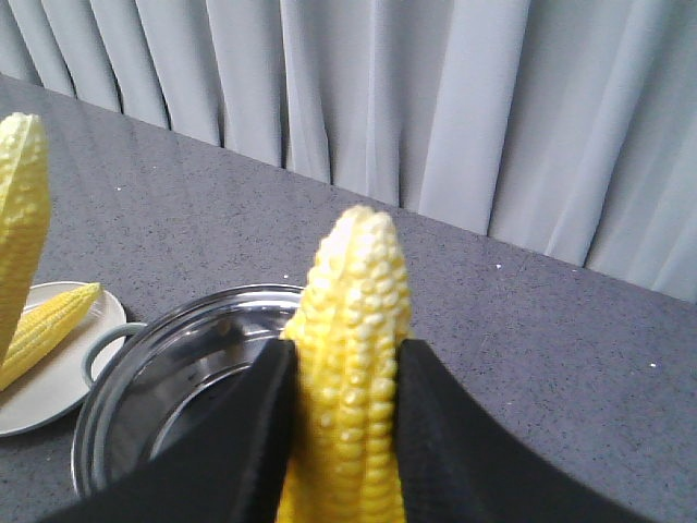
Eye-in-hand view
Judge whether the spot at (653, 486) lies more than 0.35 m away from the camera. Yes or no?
yes
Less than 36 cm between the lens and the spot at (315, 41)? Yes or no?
no
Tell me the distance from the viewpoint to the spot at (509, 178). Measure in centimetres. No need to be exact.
71 cm
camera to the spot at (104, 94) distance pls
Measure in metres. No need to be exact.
1.06 m
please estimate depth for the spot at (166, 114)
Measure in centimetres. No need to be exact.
100 cm
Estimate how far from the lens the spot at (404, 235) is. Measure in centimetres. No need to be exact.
71 cm
